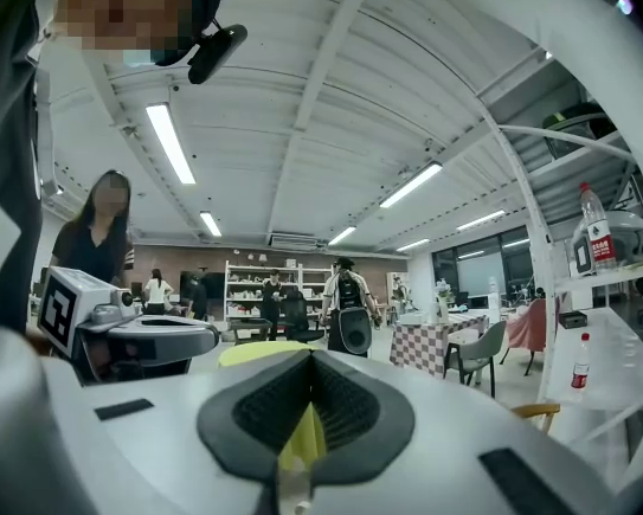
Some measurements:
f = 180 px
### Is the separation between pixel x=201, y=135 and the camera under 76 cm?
No.

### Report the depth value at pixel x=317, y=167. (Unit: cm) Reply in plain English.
The distance between the camera and pixel x=317, y=167 comes out to 254 cm.

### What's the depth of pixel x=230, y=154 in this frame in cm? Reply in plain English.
The camera sees pixel x=230, y=154 at a depth of 209 cm.

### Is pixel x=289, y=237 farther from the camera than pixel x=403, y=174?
Yes.

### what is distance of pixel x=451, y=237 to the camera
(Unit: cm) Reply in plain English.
Judging by eye, pixel x=451, y=237 is 453 cm from the camera.

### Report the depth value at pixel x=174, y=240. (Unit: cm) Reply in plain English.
In camera coordinates, pixel x=174, y=240 has a depth of 418 cm.

